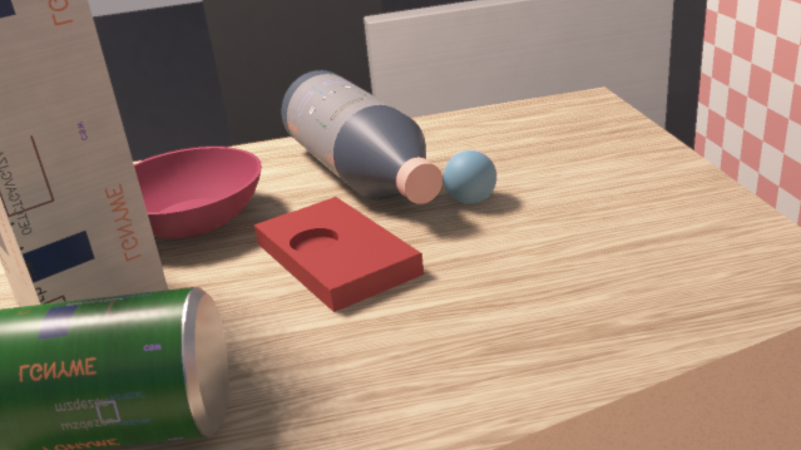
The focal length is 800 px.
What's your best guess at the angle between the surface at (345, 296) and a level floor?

approximately 90 deg

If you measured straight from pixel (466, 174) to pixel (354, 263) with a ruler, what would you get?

approximately 4.8 in

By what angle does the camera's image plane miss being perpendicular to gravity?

approximately 63 deg

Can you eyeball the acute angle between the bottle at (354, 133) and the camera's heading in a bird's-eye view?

approximately 24 deg

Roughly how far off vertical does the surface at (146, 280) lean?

approximately 0 deg

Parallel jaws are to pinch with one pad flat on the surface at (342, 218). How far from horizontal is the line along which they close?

approximately 90 deg

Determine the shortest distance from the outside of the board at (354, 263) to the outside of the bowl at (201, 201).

approximately 0.9 in

